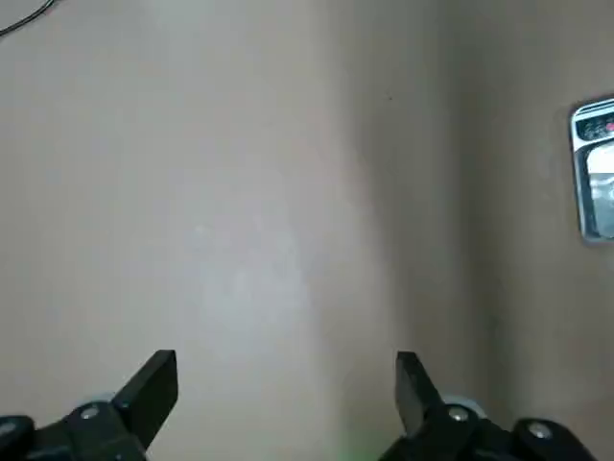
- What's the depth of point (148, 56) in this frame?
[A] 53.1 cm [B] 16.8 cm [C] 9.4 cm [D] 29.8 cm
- [A] 53.1 cm
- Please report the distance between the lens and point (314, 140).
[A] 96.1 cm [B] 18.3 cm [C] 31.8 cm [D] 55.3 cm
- [D] 55.3 cm
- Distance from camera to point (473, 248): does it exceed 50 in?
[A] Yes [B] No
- [B] No
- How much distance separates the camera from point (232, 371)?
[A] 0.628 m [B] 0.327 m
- [A] 0.628 m
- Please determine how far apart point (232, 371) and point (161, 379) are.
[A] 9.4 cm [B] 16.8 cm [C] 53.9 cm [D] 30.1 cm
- [C] 53.9 cm
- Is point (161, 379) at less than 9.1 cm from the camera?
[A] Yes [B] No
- [B] No
